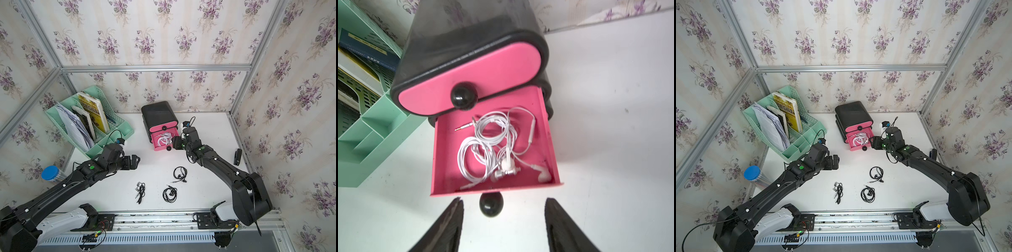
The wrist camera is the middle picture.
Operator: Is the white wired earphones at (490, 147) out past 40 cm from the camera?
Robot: Nope
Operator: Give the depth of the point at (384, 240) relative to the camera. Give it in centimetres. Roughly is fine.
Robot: 29 cm
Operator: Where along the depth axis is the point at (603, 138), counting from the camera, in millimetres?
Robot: 239 mm
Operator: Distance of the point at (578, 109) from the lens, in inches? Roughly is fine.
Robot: 11 in
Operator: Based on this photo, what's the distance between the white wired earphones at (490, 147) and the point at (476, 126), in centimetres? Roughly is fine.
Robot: 4 cm
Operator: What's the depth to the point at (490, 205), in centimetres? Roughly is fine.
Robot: 17 cm
